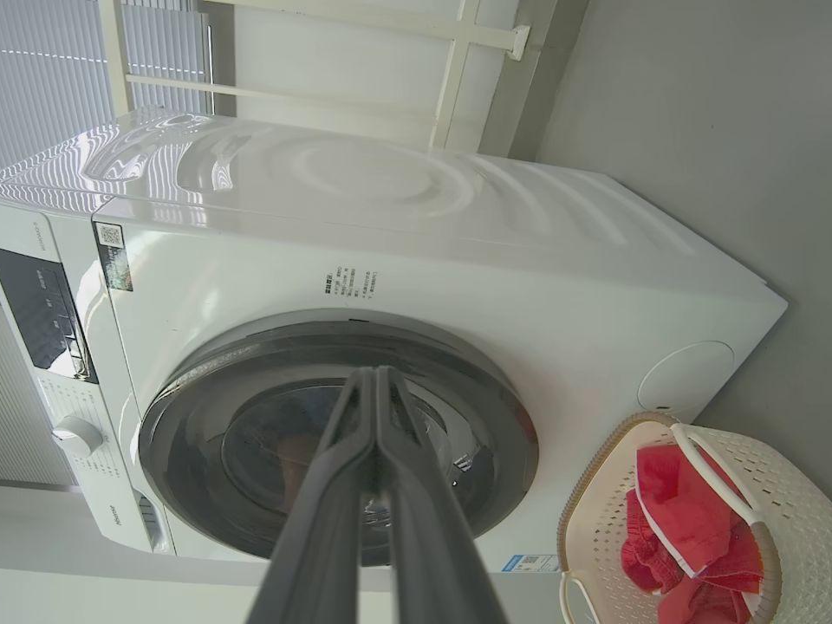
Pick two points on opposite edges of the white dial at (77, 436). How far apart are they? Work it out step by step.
True size ≈ 5.3 cm
Endpoints: (61, 420), (92, 452)
Apparent size = √((92 - 61)² + (452 - 420)²) = 45 px
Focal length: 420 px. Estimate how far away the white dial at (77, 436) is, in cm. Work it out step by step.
Depth = focal length · true size / apparent size = 420 · 5.3 / 45 = 49.5 cm
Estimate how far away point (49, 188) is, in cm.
39.5
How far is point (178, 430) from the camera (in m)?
0.47
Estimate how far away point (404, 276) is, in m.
0.39
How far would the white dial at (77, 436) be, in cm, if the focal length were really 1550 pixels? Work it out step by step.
Depth = focal length · true size / apparent size = 1550 · 5.3 / 45 = 182.6 cm
